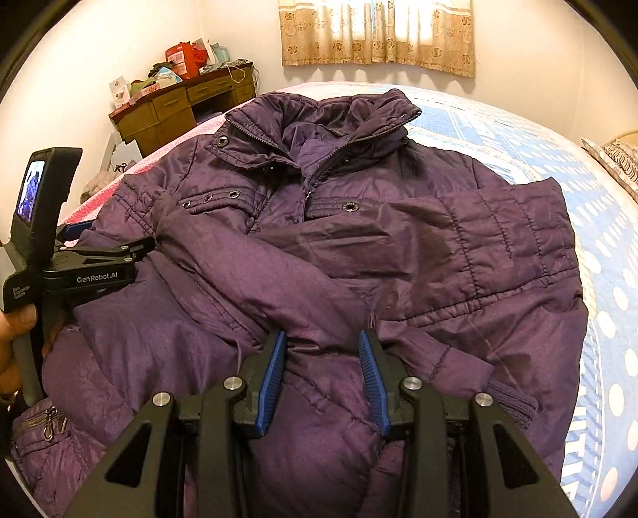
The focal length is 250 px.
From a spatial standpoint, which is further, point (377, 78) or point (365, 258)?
point (377, 78)

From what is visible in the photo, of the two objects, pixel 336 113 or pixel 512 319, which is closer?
pixel 512 319

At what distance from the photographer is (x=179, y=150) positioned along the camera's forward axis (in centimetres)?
24.0

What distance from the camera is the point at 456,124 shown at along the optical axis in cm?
36.8

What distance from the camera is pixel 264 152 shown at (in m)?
0.198

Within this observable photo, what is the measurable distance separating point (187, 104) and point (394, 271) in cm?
171.1

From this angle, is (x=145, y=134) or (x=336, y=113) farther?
(x=145, y=134)

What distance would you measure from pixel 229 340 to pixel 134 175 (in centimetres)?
29.5

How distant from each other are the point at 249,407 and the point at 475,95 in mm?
1988

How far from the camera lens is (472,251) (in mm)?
114

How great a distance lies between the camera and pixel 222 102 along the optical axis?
1464 millimetres

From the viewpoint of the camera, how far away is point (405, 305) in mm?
112

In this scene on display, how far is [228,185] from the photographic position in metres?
0.189

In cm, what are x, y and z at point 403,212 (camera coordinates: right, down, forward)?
(4.8, -3.6, 13.4)

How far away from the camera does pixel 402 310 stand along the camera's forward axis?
111mm

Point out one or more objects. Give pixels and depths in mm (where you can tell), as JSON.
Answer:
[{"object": "purple padded jacket", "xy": [319, 247], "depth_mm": 134}, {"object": "blue dotted sheet", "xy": [589, 222]}, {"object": "ribbed cuff", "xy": [512, 404]}, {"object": "curtained window", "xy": [377, 34]}]

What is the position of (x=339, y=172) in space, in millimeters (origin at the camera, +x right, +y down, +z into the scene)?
(15, -84, 191)

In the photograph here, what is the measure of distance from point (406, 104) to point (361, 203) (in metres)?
0.103
